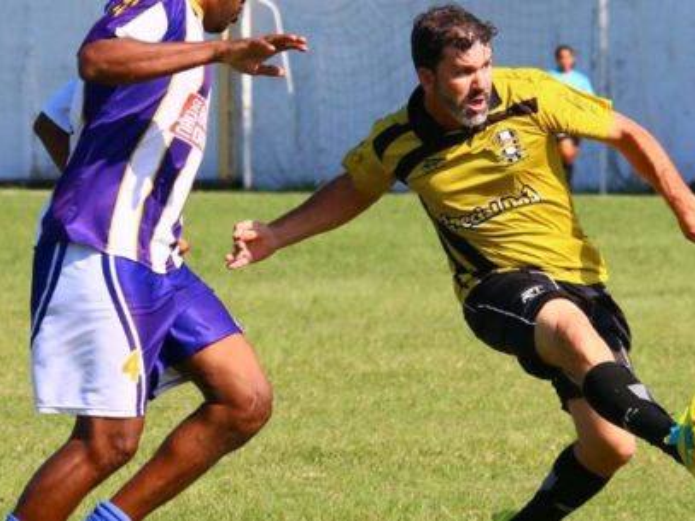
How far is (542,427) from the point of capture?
20.0 m

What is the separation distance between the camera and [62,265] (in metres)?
11.9

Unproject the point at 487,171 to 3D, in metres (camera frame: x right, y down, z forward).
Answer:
(0.45, -0.28, 14.25)

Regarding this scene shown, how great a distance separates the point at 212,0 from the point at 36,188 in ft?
174

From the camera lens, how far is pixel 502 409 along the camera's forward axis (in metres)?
21.2

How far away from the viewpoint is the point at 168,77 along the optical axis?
1199cm

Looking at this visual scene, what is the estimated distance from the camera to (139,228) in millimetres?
11943

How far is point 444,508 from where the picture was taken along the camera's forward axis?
51.9 feet

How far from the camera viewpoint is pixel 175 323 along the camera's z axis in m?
12.1

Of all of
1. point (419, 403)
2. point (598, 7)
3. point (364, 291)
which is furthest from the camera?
point (598, 7)

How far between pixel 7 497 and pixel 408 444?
3120mm

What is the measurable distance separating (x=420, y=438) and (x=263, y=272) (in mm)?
16602

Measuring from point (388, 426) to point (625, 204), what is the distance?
29000mm

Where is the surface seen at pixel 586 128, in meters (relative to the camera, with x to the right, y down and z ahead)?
(0.75, -0.41, 14.10)

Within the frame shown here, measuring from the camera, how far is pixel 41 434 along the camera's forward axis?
1919 cm

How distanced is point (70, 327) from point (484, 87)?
95.9 inches

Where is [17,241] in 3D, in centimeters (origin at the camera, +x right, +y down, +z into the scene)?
(-295, -17, 4011)

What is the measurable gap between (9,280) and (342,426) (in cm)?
1417

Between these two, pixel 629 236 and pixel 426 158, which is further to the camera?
pixel 629 236

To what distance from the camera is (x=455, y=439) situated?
19070 millimetres

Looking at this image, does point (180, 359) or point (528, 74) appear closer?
point (180, 359)

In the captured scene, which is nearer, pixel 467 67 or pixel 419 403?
pixel 467 67

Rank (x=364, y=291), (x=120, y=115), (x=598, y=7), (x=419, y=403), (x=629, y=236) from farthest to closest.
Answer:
(x=598, y=7), (x=629, y=236), (x=364, y=291), (x=419, y=403), (x=120, y=115)
